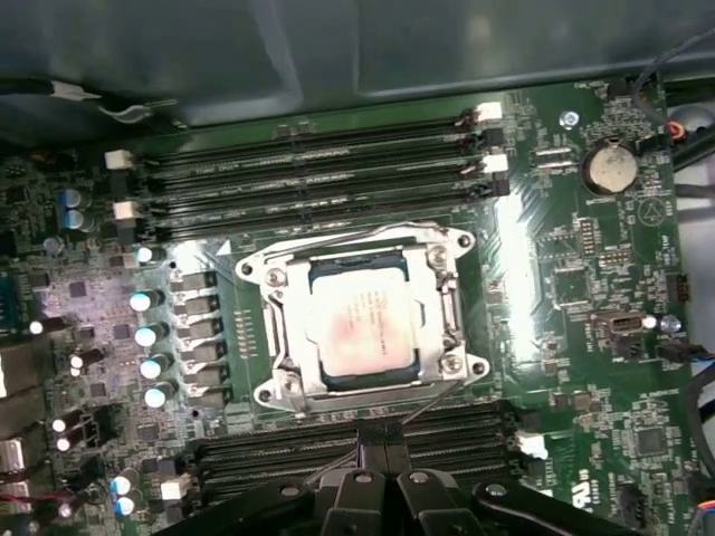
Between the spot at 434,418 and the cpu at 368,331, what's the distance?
approximately 0.049 m

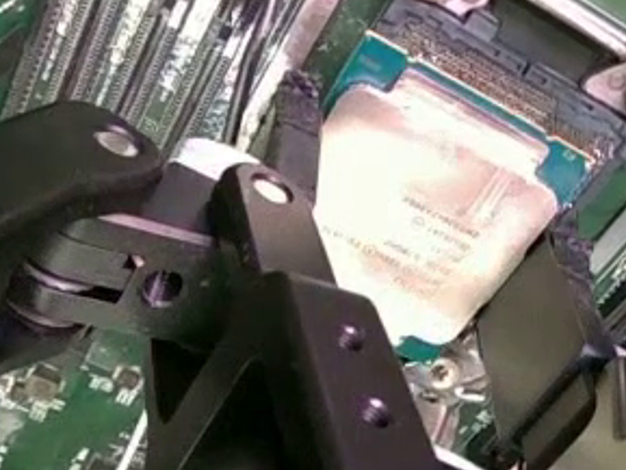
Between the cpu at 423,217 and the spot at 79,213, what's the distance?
approximately 0.068 m

